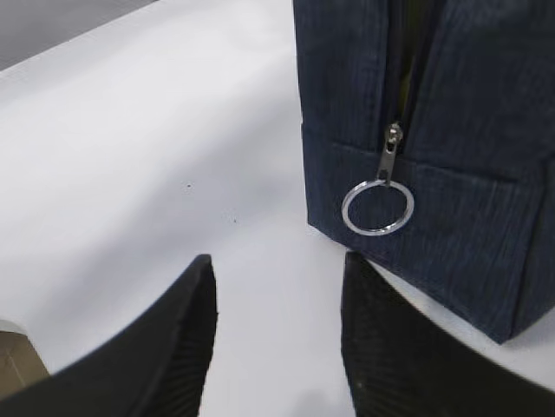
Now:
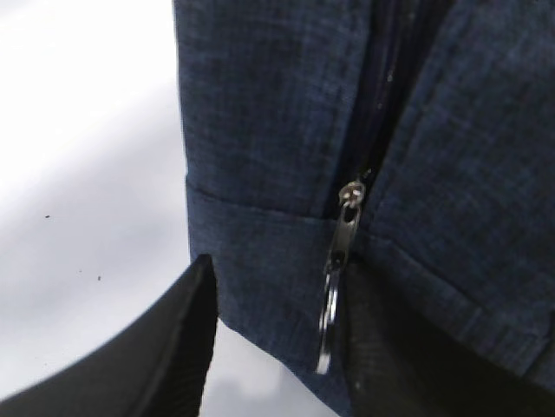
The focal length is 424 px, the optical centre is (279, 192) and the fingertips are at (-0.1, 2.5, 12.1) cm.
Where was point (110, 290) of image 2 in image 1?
[242, 228]
